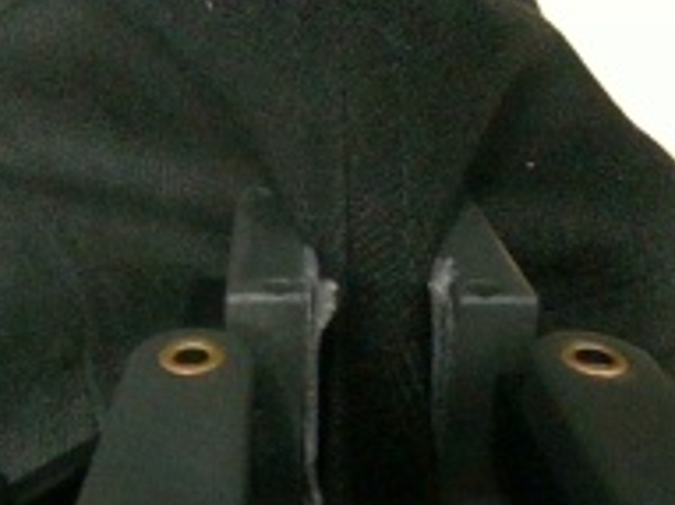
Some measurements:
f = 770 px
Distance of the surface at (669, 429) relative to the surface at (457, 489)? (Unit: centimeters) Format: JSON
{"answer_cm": 2.5}
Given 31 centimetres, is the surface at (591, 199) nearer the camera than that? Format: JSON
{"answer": true}
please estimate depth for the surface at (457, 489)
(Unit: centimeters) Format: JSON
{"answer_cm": 8.5}
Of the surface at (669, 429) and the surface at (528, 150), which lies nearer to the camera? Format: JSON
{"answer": "surface at (669, 429)"}
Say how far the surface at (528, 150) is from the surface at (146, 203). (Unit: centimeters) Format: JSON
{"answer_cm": 6.9}
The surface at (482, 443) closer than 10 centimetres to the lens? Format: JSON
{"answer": true}
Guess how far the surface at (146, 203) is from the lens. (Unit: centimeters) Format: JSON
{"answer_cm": 13.6}
